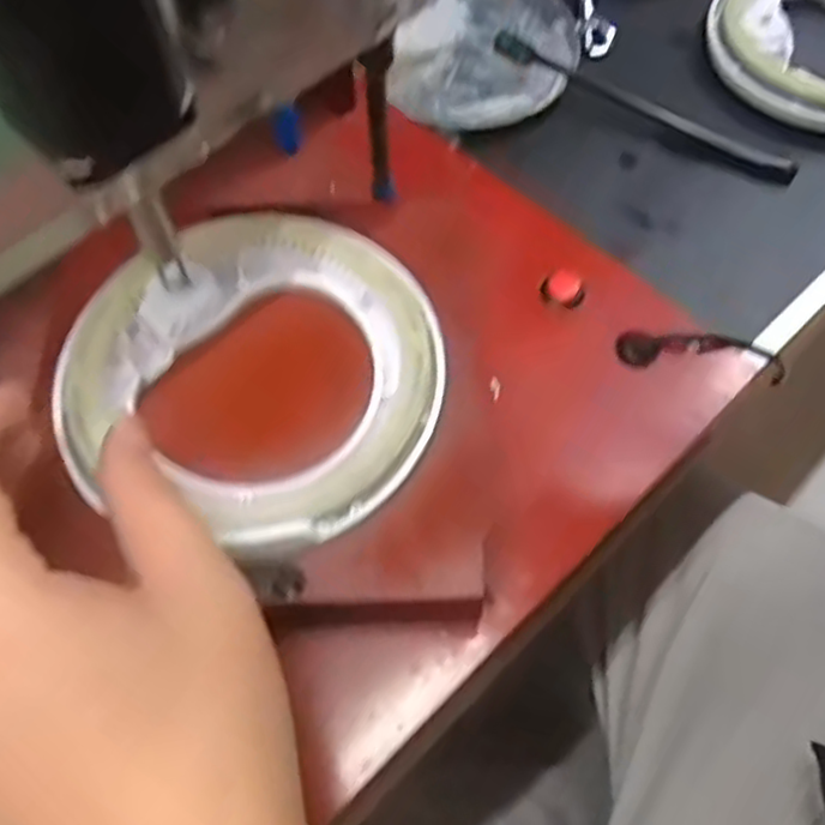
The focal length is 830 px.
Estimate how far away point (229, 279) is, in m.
0.286
